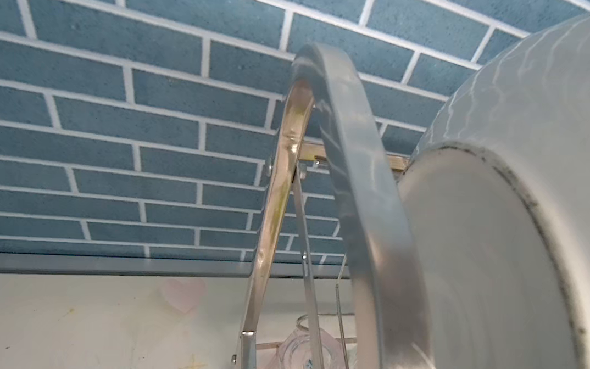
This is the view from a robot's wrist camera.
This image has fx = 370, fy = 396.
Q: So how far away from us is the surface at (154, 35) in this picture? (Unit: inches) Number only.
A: 13.8
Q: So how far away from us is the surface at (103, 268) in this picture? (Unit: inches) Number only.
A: 20.5
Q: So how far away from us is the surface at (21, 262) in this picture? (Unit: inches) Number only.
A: 20.1
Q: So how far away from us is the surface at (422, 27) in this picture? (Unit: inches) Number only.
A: 13.6
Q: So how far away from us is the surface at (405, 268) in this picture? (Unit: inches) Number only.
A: 2.8
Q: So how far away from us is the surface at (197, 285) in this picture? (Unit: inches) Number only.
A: 20.3
